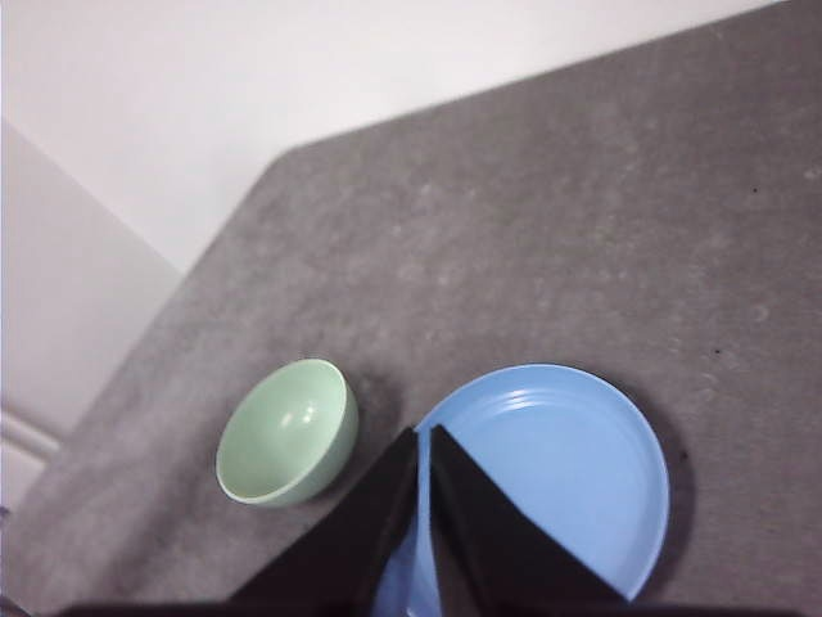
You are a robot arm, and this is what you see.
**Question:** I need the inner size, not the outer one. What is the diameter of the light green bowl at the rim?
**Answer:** About 12.5 cm

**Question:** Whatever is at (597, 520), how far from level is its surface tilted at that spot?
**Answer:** About 5 degrees

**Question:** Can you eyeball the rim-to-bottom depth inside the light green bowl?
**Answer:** About 5.2 cm

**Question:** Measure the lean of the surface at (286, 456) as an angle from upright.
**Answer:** About 59 degrees

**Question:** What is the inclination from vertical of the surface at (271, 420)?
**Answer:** About 34 degrees

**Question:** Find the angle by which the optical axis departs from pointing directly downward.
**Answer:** About 52 degrees

